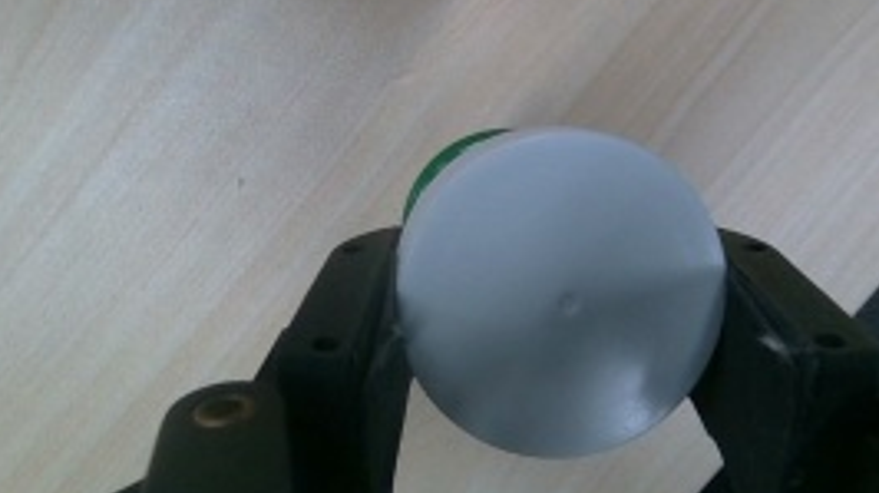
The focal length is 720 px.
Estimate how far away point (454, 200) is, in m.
0.08
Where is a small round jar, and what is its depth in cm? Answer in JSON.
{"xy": [563, 292], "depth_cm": 7.8}
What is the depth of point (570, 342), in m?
0.08
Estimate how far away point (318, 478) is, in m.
0.07
